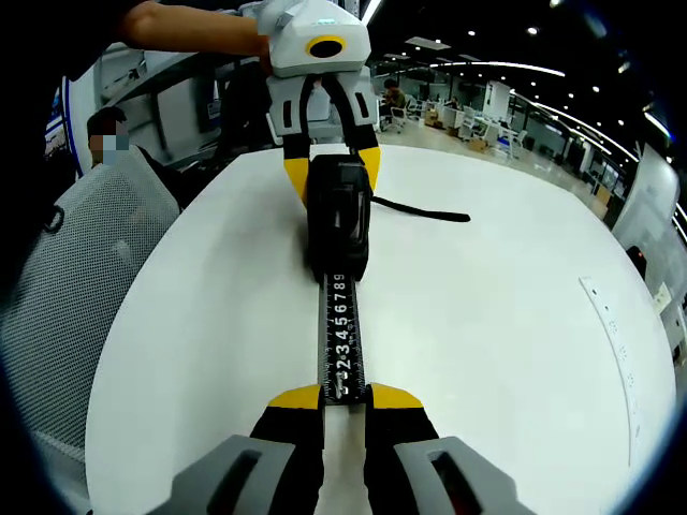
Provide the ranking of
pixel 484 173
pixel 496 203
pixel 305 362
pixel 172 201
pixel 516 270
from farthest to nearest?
pixel 484 173, pixel 496 203, pixel 172 201, pixel 516 270, pixel 305 362

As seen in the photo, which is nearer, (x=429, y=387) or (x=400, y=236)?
(x=429, y=387)

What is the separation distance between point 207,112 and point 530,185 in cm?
270.0

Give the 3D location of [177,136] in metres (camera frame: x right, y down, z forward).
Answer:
(-1.810, -1.469, 1.583)

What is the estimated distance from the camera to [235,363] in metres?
0.137

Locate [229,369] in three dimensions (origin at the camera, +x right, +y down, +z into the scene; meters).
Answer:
(-0.082, 0.067, 0.133)

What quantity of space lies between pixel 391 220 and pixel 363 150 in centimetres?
9.8

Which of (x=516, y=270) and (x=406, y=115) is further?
(x=406, y=115)

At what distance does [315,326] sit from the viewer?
6.33 inches

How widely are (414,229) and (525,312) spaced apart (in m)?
0.151

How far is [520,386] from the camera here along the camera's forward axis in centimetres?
12.1

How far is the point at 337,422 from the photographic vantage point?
11.5 cm

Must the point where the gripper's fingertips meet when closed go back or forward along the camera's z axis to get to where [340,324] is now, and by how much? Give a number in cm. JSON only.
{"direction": "forward", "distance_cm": 2.0}

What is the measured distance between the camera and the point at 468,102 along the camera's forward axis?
3610 mm

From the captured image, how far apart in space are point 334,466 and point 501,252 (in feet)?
0.874

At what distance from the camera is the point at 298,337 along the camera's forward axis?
15.4 centimetres

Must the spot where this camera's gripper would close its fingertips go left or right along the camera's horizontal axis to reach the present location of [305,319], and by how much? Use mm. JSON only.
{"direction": "left", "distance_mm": 35}

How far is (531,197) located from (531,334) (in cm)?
39.3

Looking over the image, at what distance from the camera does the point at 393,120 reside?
3.827 meters

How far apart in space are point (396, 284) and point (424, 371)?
0.254 ft

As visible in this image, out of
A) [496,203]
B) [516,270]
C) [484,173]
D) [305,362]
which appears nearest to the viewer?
[305,362]

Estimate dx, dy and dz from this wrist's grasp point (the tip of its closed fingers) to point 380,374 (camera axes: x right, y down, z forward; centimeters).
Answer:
(1.8, 0.4, 1.1)

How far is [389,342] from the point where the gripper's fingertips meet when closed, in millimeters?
40

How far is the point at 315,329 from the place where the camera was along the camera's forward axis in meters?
0.159

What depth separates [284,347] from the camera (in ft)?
0.488

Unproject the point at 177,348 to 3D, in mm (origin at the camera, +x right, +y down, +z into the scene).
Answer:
(-136, 60, 138)

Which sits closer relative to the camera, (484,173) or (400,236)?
(400,236)
